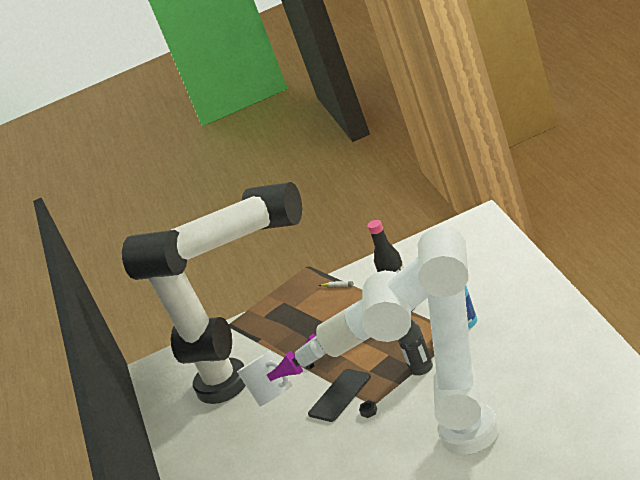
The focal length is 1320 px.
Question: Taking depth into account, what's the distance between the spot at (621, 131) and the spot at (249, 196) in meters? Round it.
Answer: ~2.6m

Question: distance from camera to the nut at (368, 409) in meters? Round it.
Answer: ~2.7m

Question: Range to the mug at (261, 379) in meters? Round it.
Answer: ~2.5m

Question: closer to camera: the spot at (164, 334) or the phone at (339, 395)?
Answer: the phone at (339, 395)

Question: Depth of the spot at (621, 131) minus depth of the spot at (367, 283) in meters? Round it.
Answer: ~2.7m

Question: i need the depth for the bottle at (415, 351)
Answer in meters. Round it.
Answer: ~2.7m

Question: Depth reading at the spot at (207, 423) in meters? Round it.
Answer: ~2.9m

